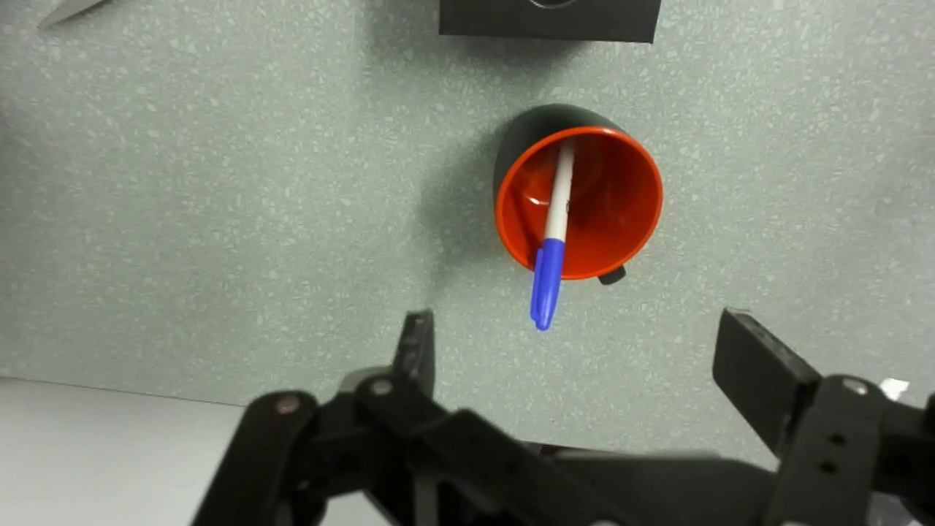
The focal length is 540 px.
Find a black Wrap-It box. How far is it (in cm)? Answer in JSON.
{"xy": [611, 23], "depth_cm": 25.0}
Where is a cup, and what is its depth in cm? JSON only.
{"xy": [615, 203], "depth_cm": 32.9}
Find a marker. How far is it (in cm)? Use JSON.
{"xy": [550, 254], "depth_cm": 29.3}
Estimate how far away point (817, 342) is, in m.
0.44
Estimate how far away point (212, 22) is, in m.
0.31
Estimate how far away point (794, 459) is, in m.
0.09
